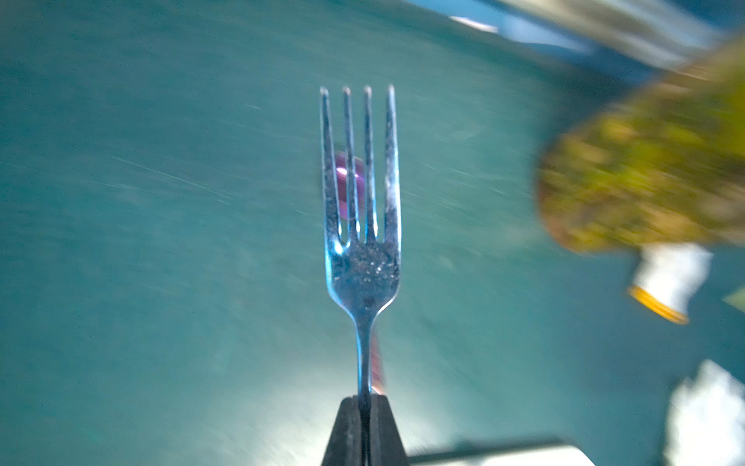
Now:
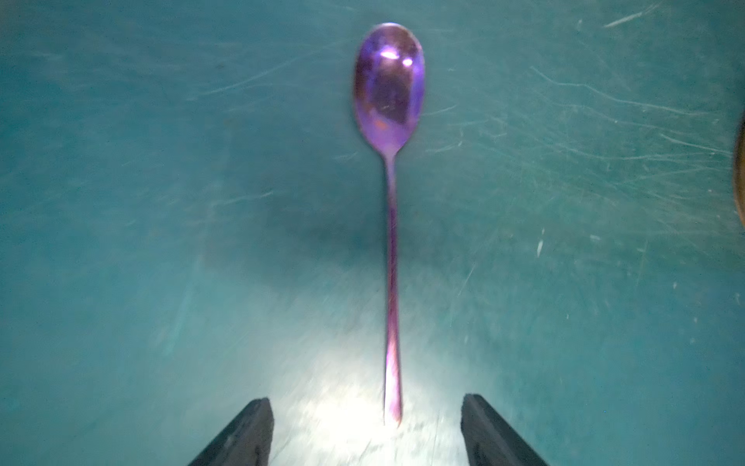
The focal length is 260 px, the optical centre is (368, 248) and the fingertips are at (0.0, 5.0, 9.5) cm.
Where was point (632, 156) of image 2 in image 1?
[485, 204]
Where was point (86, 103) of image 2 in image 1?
[151, 213]
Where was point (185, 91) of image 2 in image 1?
[218, 198]
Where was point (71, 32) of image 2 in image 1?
[139, 169]
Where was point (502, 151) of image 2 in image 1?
[416, 210]
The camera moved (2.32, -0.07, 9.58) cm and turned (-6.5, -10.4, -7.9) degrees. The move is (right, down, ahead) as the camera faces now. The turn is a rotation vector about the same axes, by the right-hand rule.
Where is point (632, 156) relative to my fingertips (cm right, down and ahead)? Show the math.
Match in image 1: (485, 204)
Lens distortion: small
With the camera's turn undone = (485, 204) rotated by (6.5, 10.4, 7.9) degrees = (559, 189)
Disparity in x = 559 - 632 = -73 px
Pixels from centre = 559 - 368 = 191 px
Depth = (focal length * move right - pixels from centre * move ahead) / disparity = (260 * 2.32 - 191 * 9.58) / (-73) = (603.2 - 1829.78) / (-73) = -1226.58 / (-73) = 16.8 cm
Right of the camera ~ 17.1 cm
Down from the camera ~ -5.6 cm
From the fingertips = (right, down, depth) - fingertips = (17.1, -5.6, 16.8) - (0.0, 5.0, 9.5) = (17.1, -10.6, 7.3) cm
Between the fingers? no
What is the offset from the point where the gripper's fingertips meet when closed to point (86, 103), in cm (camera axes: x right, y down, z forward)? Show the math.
Match in image 1: (151, 213)
Lens distortion: small
With the camera's turn undone = (151, 213) rotated by (6.5, 10.4, 7.9) degrees = (225, 164)
Disparity in x = 225 - 86 = 139 px
Pixels from centre = 225 - 368 = -143 px
Depth = (focal length * move right - pixels from centre * move ahead) / disparity = (260 * 2.32 - (-143) * 9.58) / 139 = (603.2 - (-1369.94)) / 139 = 1973.14 / 139 = 14.2 cm
Right of the camera ~ -15.3 cm
Down from the camera ~ -7.4 cm
From the fingertips = (right, down, depth) - fingertips = (-15.3, -7.4, 14.2) - (0.0, 5.0, 9.5) = (-15.3, -12.4, 4.7) cm
Between the fingers? no
